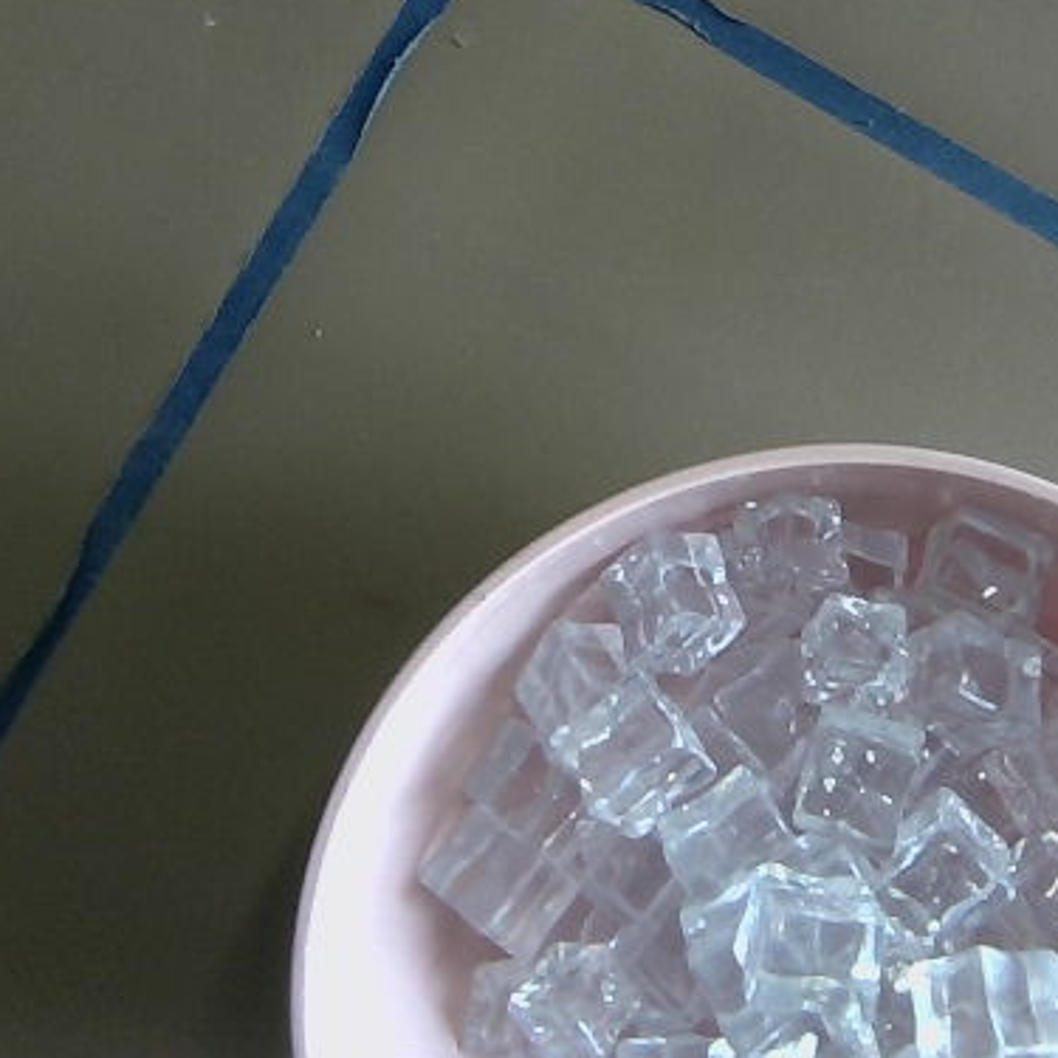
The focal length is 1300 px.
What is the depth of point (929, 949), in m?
0.273
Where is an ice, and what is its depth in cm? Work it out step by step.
Location: (670, 591)
Opposite edges: (622, 623), (727, 581)
Apparent span = √((727 − 622)² + (623 − 581)²) = 113 px
Real span ≈ 2.4 cm
Depth = focal length × real span / apparent span = 1300 × 2.4 / 113 = 27.6 cm
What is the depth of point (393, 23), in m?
0.339
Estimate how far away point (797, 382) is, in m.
0.339
